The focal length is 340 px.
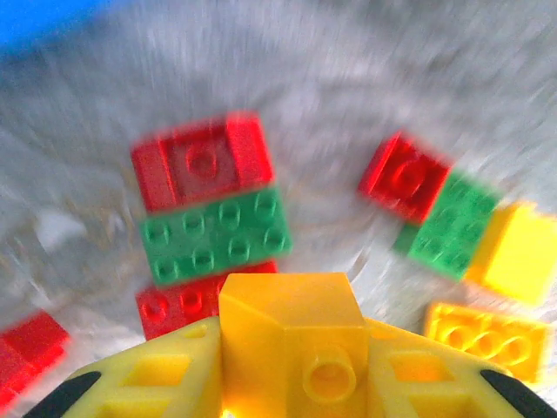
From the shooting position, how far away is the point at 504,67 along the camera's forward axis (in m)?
0.190

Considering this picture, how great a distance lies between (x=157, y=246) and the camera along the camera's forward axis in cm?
14.7

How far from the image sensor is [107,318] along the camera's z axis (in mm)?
166

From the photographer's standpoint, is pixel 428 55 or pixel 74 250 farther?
pixel 428 55

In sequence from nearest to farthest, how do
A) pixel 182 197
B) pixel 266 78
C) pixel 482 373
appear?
pixel 482 373 → pixel 182 197 → pixel 266 78

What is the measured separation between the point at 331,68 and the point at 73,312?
0.177 m

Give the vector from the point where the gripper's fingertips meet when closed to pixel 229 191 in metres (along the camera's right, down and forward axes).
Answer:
(-0.025, -0.043, 0.058)

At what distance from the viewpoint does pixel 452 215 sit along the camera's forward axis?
16.6 centimetres

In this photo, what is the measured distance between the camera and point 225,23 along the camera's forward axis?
17.1 cm

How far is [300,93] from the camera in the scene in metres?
0.176

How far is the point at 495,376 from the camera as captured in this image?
0.060 meters

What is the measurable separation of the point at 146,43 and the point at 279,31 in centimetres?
6.7

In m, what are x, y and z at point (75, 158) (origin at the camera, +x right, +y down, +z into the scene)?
(-0.100, -0.024, 0.163)

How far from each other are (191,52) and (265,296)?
0.140 meters

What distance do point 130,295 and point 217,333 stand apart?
10.7 centimetres

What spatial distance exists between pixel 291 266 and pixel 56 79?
5.75 inches

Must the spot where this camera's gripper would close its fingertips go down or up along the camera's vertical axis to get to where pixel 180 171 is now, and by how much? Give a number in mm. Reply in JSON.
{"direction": "up", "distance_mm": 52}

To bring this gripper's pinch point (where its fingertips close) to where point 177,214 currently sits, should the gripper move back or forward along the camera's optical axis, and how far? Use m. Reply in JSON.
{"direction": "forward", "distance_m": 0.056}

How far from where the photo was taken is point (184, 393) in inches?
2.24

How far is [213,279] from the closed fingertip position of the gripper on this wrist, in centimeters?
6.7

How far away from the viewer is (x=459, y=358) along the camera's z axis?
0.217ft

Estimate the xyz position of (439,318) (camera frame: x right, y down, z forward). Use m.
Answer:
(0.077, 0.053, 0.167)

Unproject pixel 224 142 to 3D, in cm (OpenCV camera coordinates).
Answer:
(-2.6, -3.0, 15.1)

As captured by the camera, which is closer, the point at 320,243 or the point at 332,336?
the point at 332,336

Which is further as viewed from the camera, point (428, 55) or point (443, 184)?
point (428, 55)

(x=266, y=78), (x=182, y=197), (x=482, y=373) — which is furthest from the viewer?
(x=266, y=78)

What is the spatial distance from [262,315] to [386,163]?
11.4 cm
